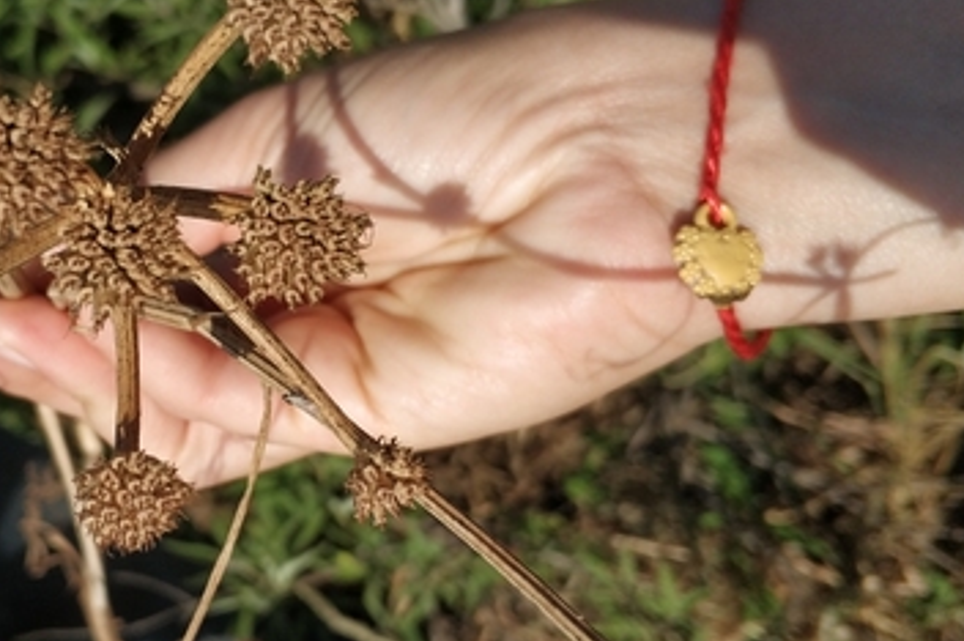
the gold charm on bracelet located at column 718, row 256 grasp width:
1.2 cm.
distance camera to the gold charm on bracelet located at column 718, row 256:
24.6 cm.
